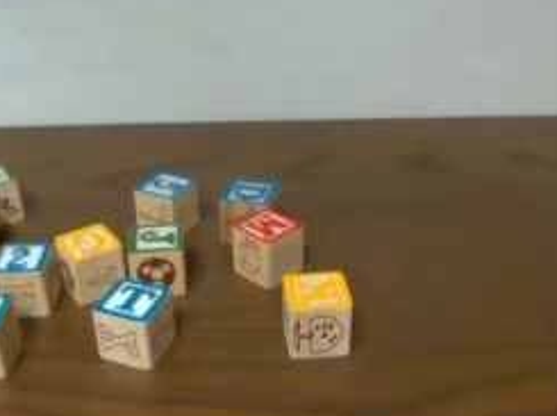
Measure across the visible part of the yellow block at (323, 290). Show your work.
True span ≈ 3.0 cm
Edge pixels: (287, 293), (349, 288)
Span in pixels = √((349 - 287)² + (293 - 288)²) = 62 px
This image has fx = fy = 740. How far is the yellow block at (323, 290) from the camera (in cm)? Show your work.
Depth = focal length · true span / span in pixels = 740 · 3.0 / 62 = 35.8 cm
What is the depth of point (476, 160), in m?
0.539
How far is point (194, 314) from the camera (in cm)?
40.2
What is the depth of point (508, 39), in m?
0.570
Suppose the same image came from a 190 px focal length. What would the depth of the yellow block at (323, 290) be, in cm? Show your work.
Depth = focal length · true span / span in pixels = 190 · 3.0 / 62 = 9.2 cm
